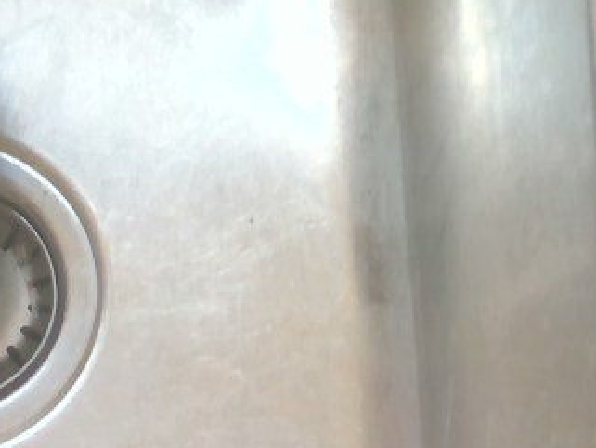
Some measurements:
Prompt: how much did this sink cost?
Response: i can't tell the price from a photo.

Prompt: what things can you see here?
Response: i can see a metal sink and a drain with a slotted strainer.

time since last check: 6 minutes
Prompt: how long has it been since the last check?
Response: 6 minutes

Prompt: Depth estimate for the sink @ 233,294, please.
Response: about 39.6 centimetres

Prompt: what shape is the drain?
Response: the drain is round.

